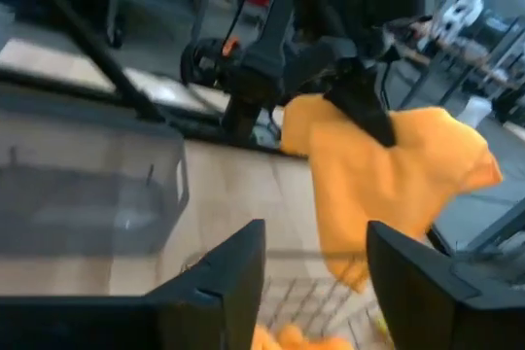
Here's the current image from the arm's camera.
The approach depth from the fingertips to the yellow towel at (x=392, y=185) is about 16.0 cm.
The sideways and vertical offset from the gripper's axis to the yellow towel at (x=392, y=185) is 8.1 cm to the right and 4.8 cm down.
